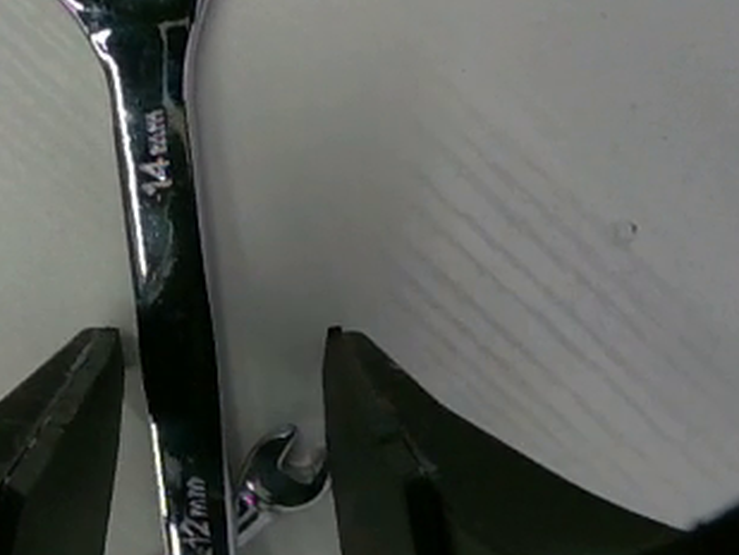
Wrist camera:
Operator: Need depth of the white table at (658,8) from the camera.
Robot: 5.6 in
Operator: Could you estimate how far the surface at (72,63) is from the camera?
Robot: 5.3 in
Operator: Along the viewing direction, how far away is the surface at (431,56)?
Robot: 5.5 in
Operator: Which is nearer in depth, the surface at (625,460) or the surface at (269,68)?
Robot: the surface at (269,68)
